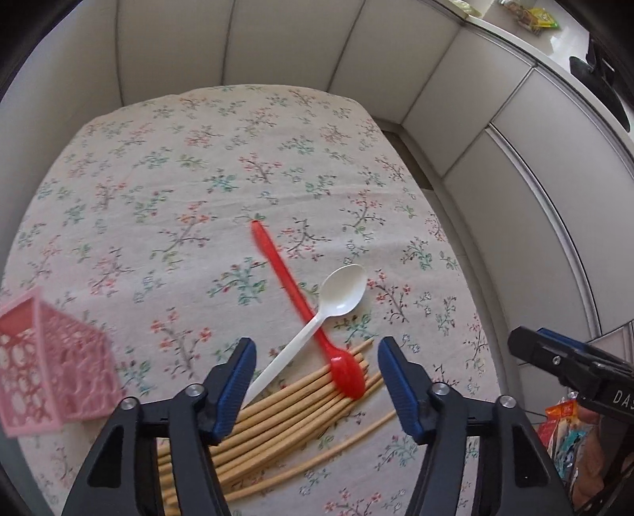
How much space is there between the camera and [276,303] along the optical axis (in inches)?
8.25

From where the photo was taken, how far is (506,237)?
597 millimetres

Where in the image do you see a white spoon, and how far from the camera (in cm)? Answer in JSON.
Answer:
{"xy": [317, 322], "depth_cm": 19.9}

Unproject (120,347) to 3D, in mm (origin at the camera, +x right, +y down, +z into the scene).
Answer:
(-167, 58, 150)

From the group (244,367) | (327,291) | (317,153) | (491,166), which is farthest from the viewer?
(491,166)

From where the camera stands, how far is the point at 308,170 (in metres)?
0.291

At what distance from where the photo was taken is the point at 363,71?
67.2 cm

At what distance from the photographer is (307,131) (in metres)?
0.325

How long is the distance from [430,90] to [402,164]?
0.779 m

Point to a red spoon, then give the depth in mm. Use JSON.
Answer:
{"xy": [300, 310], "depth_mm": 211}

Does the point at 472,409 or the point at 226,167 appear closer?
the point at 472,409

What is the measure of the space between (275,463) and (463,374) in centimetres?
22.1

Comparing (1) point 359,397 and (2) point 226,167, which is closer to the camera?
(1) point 359,397

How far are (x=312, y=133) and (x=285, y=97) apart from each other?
0.378ft

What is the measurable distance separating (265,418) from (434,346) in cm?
18.5

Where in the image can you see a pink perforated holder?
(47, 364)

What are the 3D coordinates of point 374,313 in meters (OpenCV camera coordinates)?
(0.054, 0.033, 0.233)

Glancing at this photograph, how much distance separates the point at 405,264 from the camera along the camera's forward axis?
26.7 cm

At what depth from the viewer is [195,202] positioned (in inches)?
9.03

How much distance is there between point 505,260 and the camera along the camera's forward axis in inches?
24.29
